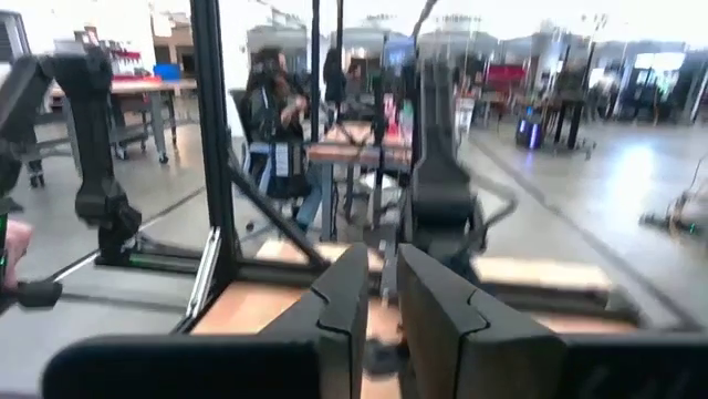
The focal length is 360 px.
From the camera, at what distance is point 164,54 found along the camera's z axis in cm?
499.8

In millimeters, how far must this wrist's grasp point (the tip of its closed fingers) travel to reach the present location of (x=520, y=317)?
49

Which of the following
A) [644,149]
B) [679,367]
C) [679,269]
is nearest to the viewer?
[679,367]

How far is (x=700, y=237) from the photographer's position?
9.697 ft

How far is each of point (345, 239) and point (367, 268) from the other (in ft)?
7.811

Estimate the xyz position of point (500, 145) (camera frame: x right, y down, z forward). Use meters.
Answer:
(2.456, -0.842, 5.944)

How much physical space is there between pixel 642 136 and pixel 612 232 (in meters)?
4.010

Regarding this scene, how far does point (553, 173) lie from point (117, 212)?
505.2 cm

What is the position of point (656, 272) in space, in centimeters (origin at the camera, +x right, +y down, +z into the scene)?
(208.2, 51.7, 243.8)

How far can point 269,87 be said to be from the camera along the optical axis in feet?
6.271

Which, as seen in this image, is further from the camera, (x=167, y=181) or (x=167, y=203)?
(x=167, y=181)

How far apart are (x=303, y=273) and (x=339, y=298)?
25.54 inches

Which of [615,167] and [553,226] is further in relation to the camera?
[615,167]

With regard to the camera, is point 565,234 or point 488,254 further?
point 565,234

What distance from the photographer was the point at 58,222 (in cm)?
282.9

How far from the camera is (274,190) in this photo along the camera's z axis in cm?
205.3

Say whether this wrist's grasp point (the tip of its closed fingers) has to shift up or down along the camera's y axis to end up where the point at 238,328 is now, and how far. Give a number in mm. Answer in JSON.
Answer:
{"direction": "down", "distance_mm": 190}

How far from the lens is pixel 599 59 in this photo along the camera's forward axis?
5.358m

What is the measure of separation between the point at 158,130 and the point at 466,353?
5115 millimetres

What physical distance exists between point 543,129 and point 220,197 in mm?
6140

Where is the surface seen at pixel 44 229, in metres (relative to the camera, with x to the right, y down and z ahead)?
(-2.330, 0.253, 2.698)

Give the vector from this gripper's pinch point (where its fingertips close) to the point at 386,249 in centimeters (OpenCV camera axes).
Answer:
(6.3, 9.6, 66.6)

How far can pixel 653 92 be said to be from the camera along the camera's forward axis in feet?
17.826

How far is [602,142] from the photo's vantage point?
5.955m

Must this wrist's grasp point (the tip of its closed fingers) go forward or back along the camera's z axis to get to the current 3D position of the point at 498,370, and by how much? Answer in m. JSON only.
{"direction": "back", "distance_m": 0.059}

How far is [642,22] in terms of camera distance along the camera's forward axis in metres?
5.066

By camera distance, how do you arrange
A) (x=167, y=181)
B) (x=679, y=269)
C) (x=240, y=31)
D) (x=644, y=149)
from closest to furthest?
(x=679, y=269), (x=167, y=181), (x=240, y=31), (x=644, y=149)
